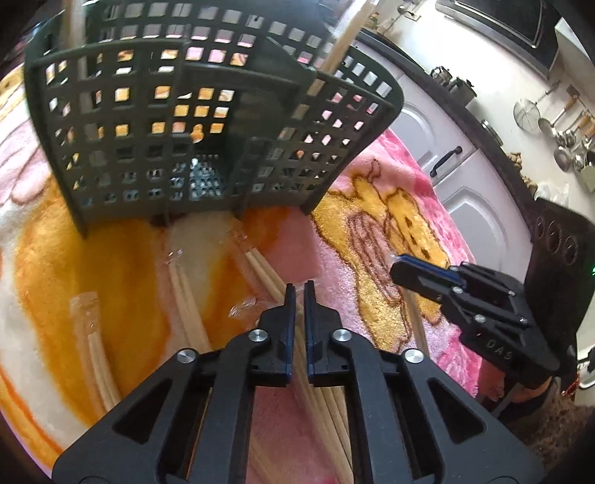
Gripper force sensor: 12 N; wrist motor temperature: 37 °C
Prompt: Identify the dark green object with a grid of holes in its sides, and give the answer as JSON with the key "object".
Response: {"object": "lattice utensil basket"}

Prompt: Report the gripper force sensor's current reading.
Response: 12 N

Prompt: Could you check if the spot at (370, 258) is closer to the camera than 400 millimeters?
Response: yes

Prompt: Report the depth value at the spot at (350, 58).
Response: about 124 millimeters

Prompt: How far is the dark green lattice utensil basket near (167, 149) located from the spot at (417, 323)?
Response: about 227 millimeters

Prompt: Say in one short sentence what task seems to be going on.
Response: Wrapped wooden sticks, likely chopsticks, seem to be being picked up and put into the basket.

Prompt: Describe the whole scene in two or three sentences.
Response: A dark green lattice basket sits on a fuzzy, colorful blanket with a cartoon animal print, with several pale sticks in clear wrappers lying in front of it. Black gripper jaws reach in from the bottom, and another black gripper is visible on the right. Behind it are white kitchen cabinets with a dark countertop and metal utensils hanging on the wall.

